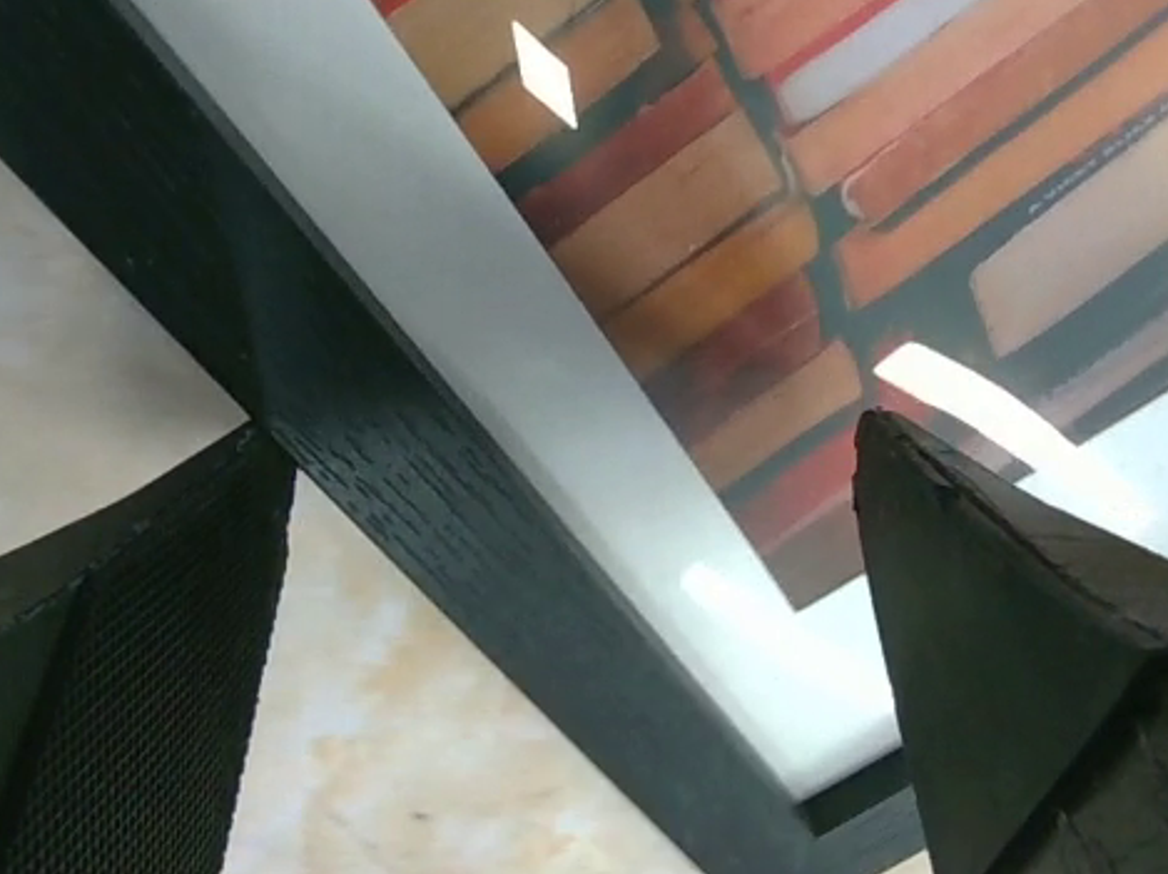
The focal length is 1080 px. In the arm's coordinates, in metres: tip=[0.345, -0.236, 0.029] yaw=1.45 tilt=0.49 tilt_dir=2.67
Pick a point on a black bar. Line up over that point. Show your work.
Black bar: at (452, 451)
Spot straight below the gripper: (567, 409)
Offset right in the image ≈ -0.018 m
Offset up in the image ≈ -0.005 m
Image right, in the arm's axes = (cos(yaw), sin(yaw)) = (cos(1.45), sin(1.45)) = (0.121, 0.993)
Image up, in the arm's axes = (-sin(yaw), cos(yaw)) = (-0.993, 0.121)
Move = offset right × image right + offset up × image up = -0.018 × (0.121, 0.993) + (-0.005) × (-0.993, 0.121) = (0.003, -0.018) m
Target = tip + move = (0.345, -0.236) + (0.003, -0.018) = (0.348, -0.254) m
Length of the move = √(0.003² + (-0.018)²) = 0.018 m
Lined up before moving (within 0.02 m)? 0.018 < 0.02, so yes
